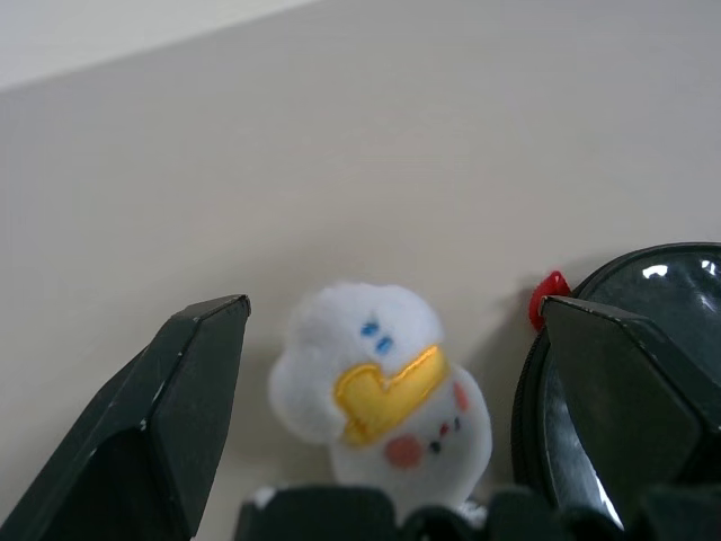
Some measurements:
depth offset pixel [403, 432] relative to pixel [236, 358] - 0.028 metres
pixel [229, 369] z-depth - 0.088 metres
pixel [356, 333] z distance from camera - 0.128 metres
